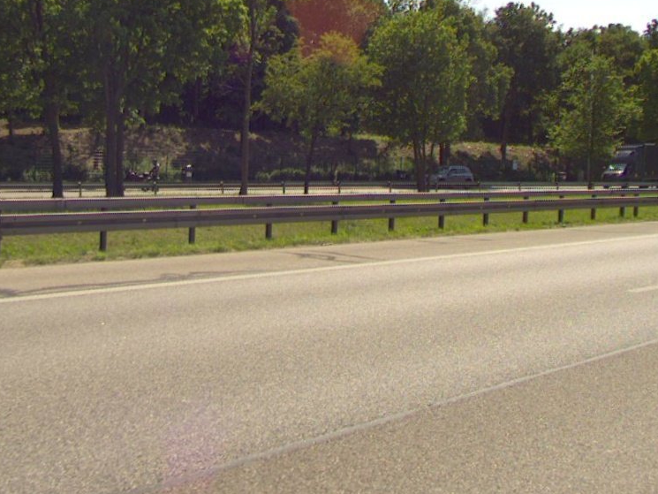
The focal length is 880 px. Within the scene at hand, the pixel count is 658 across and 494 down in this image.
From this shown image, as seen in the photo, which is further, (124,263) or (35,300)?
(124,263)

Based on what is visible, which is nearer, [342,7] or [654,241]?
[654,241]

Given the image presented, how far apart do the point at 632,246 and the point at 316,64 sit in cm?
1457

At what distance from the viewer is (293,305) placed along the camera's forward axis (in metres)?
9.45

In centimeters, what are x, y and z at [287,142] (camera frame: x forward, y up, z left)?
(7589, 865, 370)

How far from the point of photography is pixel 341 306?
9.51m

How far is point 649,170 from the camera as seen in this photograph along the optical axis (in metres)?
79.8

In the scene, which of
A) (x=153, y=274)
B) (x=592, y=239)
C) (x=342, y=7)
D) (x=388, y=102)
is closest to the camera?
(x=153, y=274)

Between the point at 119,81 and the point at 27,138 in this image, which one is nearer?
the point at 119,81

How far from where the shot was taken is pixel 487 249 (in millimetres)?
16775

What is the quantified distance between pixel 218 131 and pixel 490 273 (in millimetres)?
62372

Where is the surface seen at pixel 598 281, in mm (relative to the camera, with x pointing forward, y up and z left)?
(12369, -410, -3502)

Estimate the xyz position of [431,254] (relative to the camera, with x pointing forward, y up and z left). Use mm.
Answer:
(15581, -103, -1710)

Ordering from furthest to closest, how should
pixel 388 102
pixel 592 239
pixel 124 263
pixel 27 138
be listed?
1. pixel 27 138
2. pixel 388 102
3. pixel 592 239
4. pixel 124 263

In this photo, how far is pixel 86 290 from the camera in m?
10.2

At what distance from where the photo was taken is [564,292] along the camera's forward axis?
1110cm

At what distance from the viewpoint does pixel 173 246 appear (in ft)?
49.2

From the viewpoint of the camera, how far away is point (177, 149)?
67.1 metres

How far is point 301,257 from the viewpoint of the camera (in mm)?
14640

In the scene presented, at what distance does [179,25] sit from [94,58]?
3.09 metres

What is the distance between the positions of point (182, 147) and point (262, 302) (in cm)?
5984

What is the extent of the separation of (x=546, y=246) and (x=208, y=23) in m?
14.5

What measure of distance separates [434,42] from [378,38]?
10.0ft
